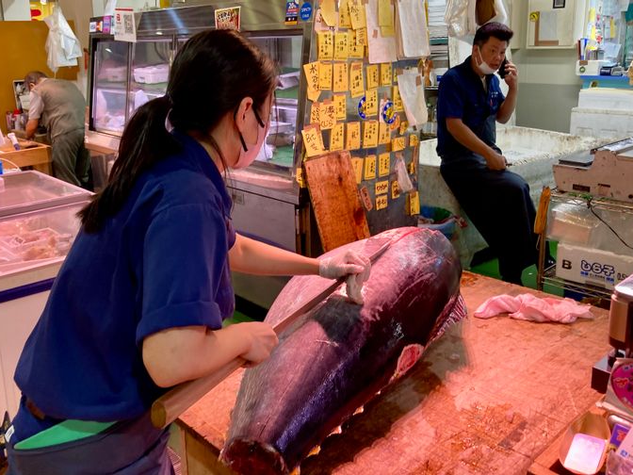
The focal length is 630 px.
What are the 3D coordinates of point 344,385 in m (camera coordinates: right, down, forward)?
(0.08, 0.45, 1.90)

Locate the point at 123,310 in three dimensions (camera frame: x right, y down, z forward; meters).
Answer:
(-0.39, 0.15, 1.28)

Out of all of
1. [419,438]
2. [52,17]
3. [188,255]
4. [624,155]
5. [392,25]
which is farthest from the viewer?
[52,17]

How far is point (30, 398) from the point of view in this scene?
142 centimetres

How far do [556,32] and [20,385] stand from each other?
723 cm

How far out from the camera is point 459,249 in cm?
478

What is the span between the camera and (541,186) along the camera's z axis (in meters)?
5.30

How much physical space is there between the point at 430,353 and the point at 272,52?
7.93 feet

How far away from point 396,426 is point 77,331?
3.49 ft

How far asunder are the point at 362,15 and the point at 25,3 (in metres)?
6.38

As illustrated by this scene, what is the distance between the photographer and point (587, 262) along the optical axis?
344cm

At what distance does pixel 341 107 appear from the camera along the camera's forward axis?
12.1 ft

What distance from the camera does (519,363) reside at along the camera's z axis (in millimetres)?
2330

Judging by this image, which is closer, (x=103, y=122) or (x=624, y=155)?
(x=624, y=155)

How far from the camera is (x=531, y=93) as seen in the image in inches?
304

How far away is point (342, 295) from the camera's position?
6.99 ft

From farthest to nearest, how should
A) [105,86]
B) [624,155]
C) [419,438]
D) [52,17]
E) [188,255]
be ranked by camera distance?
[52,17] > [105,86] > [624,155] > [419,438] > [188,255]

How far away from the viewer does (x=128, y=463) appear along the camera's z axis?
1.44 metres

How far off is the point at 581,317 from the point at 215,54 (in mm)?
2070

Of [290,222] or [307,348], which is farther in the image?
[290,222]

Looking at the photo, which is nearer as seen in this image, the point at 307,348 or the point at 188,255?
the point at 188,255

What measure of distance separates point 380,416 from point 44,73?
7.04 meters

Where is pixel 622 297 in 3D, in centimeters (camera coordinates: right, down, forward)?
(70, 14, 145)
